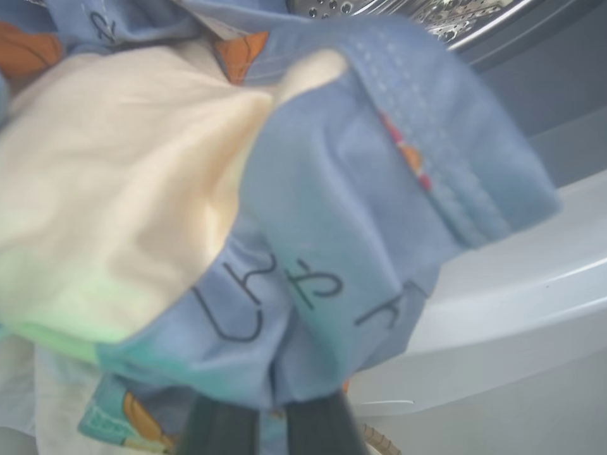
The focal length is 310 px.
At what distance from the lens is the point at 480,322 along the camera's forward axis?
0.505ft

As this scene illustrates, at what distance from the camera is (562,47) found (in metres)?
0.127

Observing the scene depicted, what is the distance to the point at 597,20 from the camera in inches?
4.68

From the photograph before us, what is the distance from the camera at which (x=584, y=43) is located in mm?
120

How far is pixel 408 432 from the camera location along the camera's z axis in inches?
14.54
